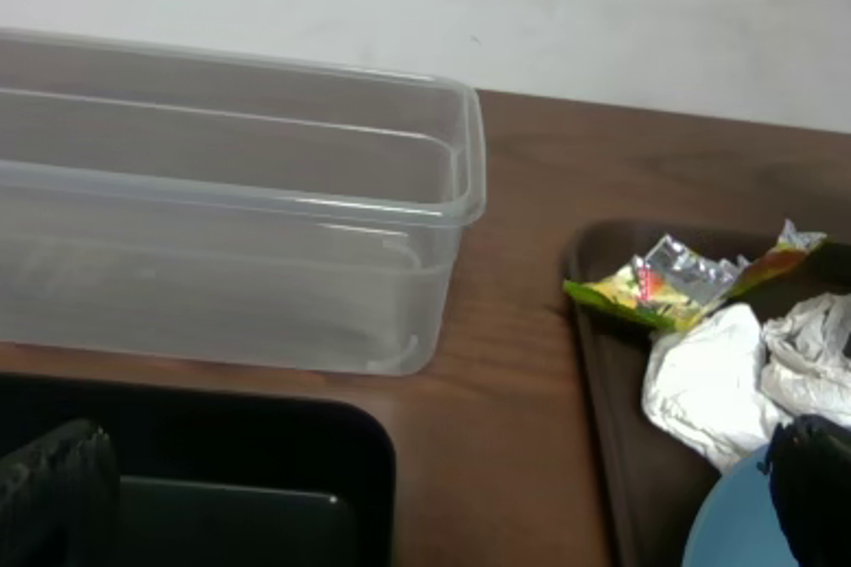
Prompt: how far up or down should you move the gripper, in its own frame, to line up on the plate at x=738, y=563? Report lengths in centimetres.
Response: Down 14.0 centimetres

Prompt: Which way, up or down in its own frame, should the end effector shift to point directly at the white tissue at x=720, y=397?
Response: Down

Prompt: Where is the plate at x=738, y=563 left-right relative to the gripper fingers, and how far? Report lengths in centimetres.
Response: Right 10.1 centimetres

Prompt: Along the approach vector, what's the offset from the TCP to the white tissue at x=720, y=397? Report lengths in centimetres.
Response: 16.8 centimetres

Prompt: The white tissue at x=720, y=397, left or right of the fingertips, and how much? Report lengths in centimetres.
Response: Right 12.2 centimetres

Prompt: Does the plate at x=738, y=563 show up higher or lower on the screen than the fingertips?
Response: Lower

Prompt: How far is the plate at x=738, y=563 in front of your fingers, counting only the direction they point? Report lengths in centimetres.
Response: 8.9 centimetres

